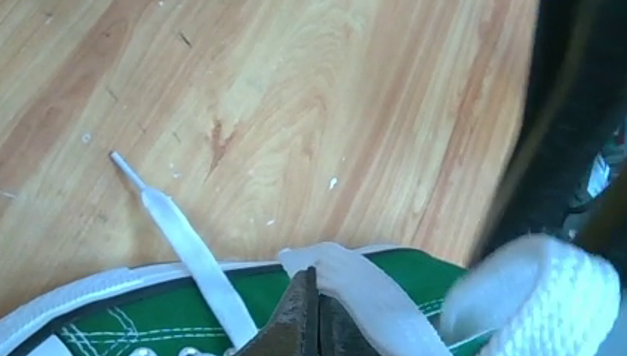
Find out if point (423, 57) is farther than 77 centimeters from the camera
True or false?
False
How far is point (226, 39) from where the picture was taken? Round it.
Around 30 centimeters
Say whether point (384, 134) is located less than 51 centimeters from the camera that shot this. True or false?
True
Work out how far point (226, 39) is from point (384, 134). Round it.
Around 11 centimeters
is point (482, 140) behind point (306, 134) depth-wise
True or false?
True
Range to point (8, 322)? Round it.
Around 20 centimeters
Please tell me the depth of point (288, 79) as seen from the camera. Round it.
Around 32 centimeters
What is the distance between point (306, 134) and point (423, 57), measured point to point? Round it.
Around 12 centimeters
